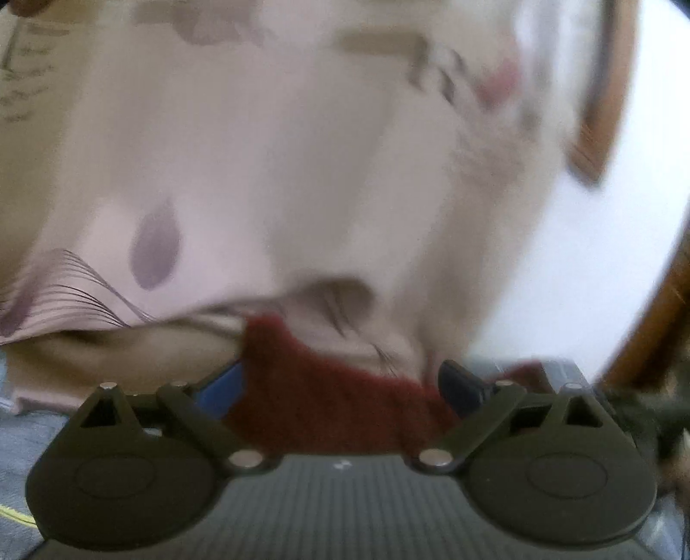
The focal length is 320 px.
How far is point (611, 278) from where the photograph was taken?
1.569ft

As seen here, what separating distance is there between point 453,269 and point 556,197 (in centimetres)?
21.0

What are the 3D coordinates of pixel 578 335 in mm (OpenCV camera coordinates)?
(488, 101, 545)

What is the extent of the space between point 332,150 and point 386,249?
114 millimetres

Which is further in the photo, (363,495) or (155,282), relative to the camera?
(155,282)

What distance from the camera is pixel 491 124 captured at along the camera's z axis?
0.293 m

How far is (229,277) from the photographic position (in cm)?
29.9

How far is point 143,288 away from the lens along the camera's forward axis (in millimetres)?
271

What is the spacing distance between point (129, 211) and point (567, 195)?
558mm

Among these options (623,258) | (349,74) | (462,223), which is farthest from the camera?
(623,258)

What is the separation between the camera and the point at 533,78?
0.261 m

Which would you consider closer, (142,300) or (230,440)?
(230,440)

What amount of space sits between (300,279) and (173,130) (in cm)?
19.5

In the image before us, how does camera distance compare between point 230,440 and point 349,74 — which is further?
point 349,74

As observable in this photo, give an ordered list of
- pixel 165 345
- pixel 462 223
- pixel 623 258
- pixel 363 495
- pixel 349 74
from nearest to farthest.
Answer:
pixel 363 495 → pixel 349 74 → pixel 165 345 → pixel 462 223 → pixel 623 258

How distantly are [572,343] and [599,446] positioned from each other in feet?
2.170

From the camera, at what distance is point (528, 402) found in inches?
3.15

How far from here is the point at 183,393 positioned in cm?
8.6

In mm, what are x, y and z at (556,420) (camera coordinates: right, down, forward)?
(55, 35, 66)

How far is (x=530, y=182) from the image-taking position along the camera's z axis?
1.015 feet

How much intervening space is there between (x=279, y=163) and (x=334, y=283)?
12.9 cm

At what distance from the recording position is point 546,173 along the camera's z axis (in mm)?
323

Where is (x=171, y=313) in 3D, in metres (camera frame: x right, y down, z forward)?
(-0.172, 0.026, 0.285)
